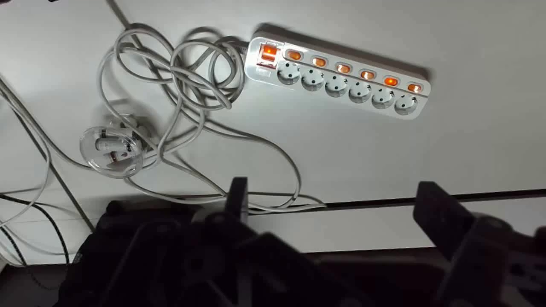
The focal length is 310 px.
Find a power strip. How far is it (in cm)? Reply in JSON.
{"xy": [292, 64], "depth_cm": 52.6}
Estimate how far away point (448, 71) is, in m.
0.546
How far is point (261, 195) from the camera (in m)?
0.729
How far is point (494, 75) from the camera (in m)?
0.545
